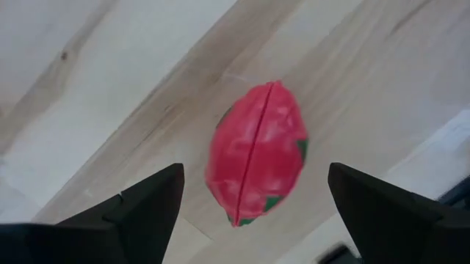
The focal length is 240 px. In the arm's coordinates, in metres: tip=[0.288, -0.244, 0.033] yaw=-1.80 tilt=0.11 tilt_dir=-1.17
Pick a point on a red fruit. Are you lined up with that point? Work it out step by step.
Red fruit: at (260, 139)
Going straight down, the gripper lands at: (258, 175)
Gap right in the picture: about -0.001 m
Gap up in the picture: about 0.019 m
Picture right, in the arm's axes = (cos(yaw), sin(yaw)) = (cos(-1.80), sin(-1.80)) = (-0.227, -0.974)
Picture up, in the arm's axes = (-sin(yaw), cos(yaw)) = (0.974, -0.227)
Move = gap right * picture right + gap up * picture up = -0.001 * (-0.227, -0.974) + 0.019 * (0.974, -0.227) = (0.019, -0.003) m
Goal = tip + move = (0.288, -0.244) + (0.019, -0.003) = (0.307, -0.247) m
Length of the move = sqrt(0.019^2 + (-0.003)^2) = 0.019 m
Lined up (within 0.02 m)? 0.019 < 0.02, so yes
